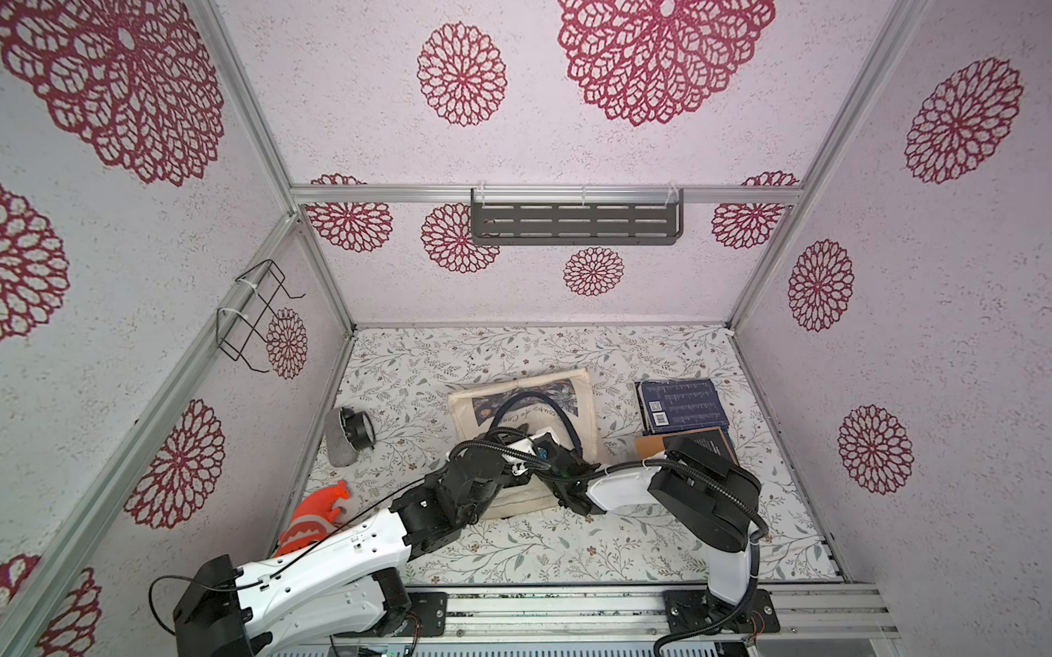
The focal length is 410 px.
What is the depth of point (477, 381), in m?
1.11
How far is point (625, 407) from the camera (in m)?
1.05
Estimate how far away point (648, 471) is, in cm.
57.0
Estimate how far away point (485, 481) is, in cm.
52.8
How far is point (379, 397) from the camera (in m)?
1.07
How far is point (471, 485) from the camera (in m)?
0.53
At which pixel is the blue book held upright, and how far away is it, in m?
(663, 403), 0.996 m
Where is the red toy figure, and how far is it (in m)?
(315, 516), 0.799 m
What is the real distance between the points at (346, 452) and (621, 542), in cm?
63.9
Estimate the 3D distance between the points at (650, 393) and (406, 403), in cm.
62.0
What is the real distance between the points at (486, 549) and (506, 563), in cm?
4.9
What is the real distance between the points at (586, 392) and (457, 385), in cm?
36.1
